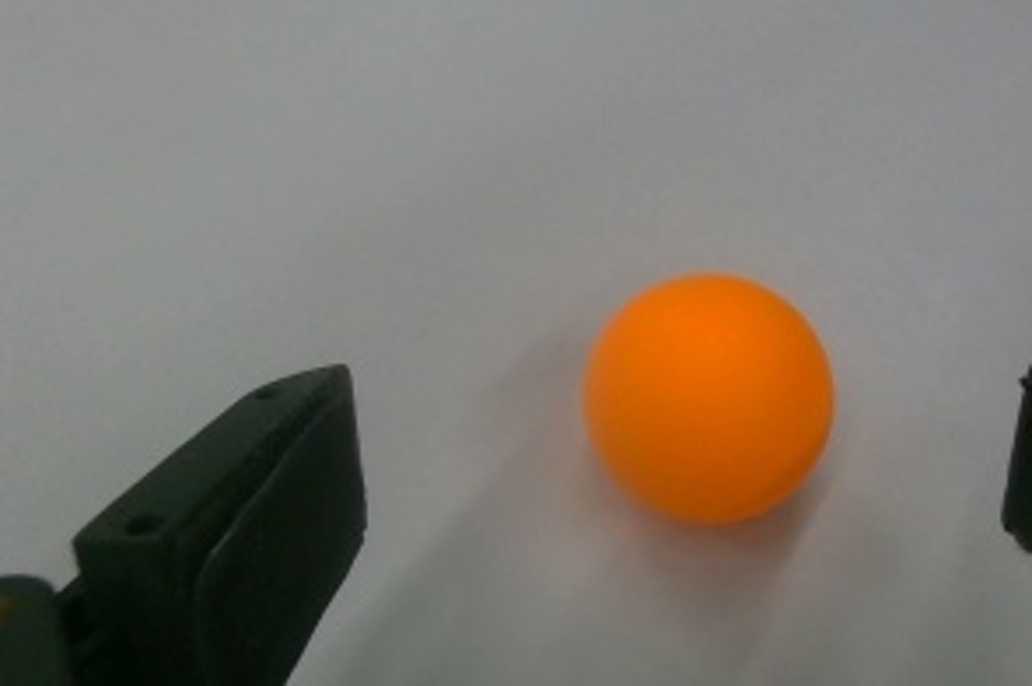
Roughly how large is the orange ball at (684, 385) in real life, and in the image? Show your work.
Real size: about 3.8 cm
Endpoints: (598, 343), (821, 454)
Size in the image = sqrt((821 - 598)^2 + (454 - 343)^2) = 249 px
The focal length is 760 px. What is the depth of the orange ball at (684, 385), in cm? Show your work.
Depth = focal length * real size / size in the image = 760 * 3.8 / 249 = 11.6 cm
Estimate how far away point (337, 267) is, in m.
0.159
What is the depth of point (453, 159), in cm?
18.4
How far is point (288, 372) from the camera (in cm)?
14.2
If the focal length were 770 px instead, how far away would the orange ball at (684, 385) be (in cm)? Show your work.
Depth = focal length * real size / size in the image = 770 * 3.8 / 249 = 11.8 cm
